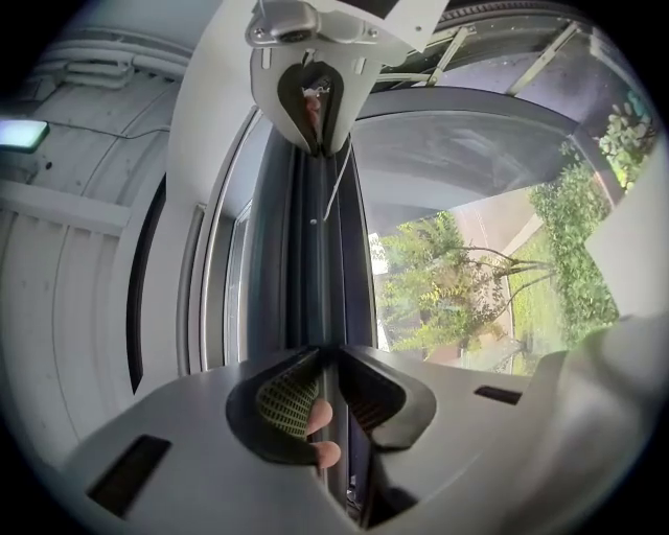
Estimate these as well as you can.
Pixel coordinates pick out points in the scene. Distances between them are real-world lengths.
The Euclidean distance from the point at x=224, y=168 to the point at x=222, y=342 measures 707 millimetres.
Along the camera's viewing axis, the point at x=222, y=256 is 669 millimetres out.
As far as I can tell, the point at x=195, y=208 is 600 millimetres from the camera.
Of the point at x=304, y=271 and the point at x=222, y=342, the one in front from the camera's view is the point at x=304, y=271.
